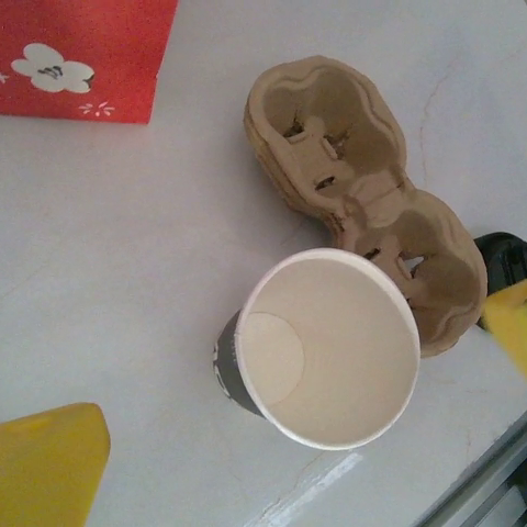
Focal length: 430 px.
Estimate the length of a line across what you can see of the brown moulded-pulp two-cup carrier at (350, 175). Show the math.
True size: about 21.2 cm
Opposite edges: (279, 65), (456, 340)
Size in the image = sqrt((456 - 279)^2 + (340 - 65)^2) = 327 px
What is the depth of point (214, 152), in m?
0.306
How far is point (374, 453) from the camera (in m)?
0.299
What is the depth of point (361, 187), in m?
0.283
